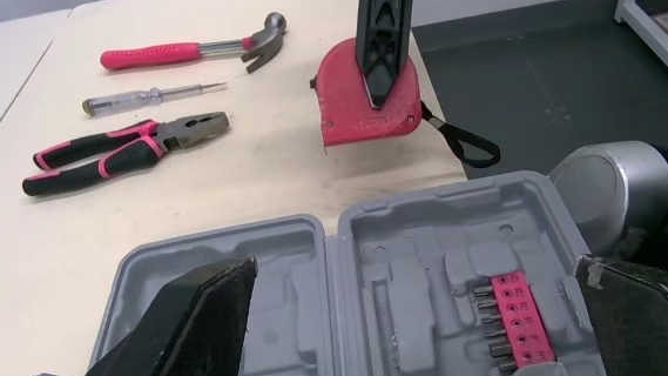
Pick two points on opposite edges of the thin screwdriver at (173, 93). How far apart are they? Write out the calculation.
Actual size ≈ 12.5 cm
Opposite edges: (84, 109), (225, 84)
Apparent size = sqrt((225 - 84)^2 + (109 - 84)^2) = 143 px
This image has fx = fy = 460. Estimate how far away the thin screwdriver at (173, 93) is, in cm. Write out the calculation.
Distance = focal length * actual size / apparent size = 460 * 12.5 / 143 = 40.2 cm
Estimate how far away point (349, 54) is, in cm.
24.8
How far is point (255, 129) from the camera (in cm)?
35.4
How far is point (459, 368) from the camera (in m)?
0.20
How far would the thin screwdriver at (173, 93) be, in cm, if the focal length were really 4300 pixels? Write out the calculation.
Distance = focal length * actual size / apparent size = 4300 * 12.5 / 143 = 375.9 cm
